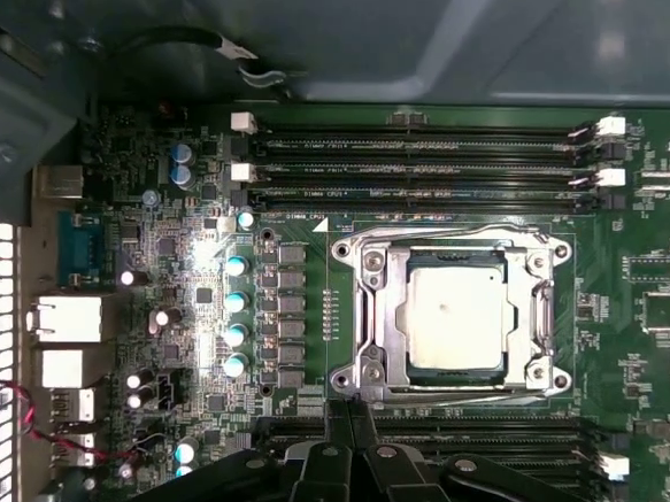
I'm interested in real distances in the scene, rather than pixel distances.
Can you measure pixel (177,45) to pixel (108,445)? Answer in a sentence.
The distance separating pixel (177,45) and pixel (108,445) is roughly 16.0 centimetres.
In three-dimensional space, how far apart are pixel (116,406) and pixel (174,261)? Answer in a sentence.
A straight line from pixel (116,406) to pixel (174,261) would be 6.6 centimetres long.
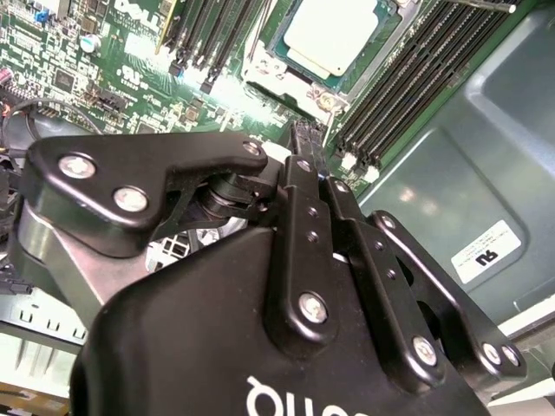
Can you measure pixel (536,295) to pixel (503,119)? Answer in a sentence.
The distance separating pixel (536,295) and pixel (503,119) is roughly 9.8 centimetres.
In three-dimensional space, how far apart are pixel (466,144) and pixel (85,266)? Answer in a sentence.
A straight line from pixel (466,144) to pixel (85,266) would be 19.8 centimetres long.
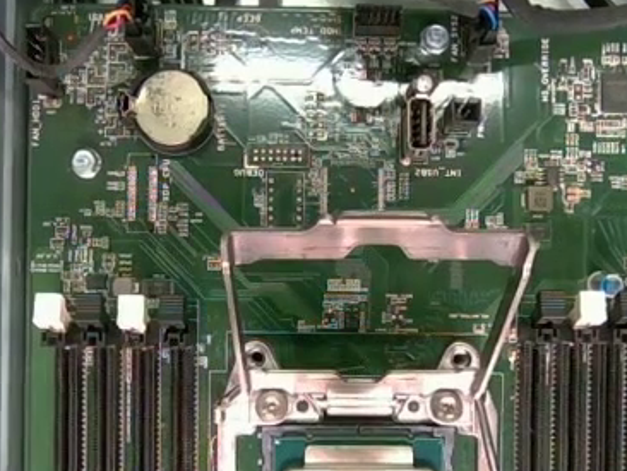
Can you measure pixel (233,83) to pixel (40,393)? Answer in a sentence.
The distance separating pixel (233,83) and pixel (40,393) is roughly 9.9 centimetres.
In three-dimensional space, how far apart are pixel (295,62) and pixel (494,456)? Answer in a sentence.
A straight line from pixel (295,62) to pixel (494,456) would be 12.0 centimetres long.
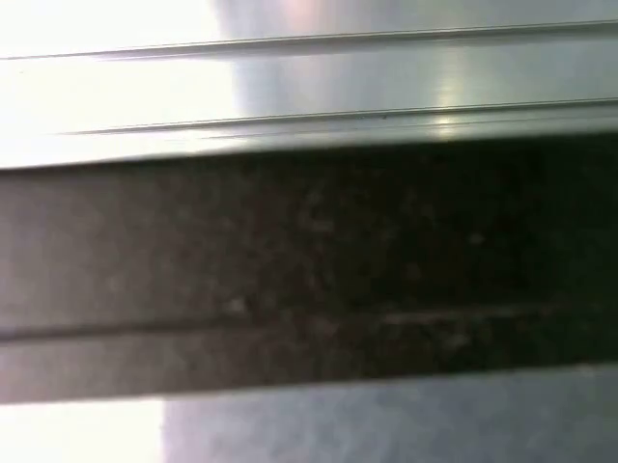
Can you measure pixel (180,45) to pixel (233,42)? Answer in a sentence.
The distance separating pixel (180,45) and pixel (233,42) is roughly 2.7 centimetres.
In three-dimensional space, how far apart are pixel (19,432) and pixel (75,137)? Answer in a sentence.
A straight line from pixel (19,432) to pixel (75,137) would be 13.9 centimetres long.
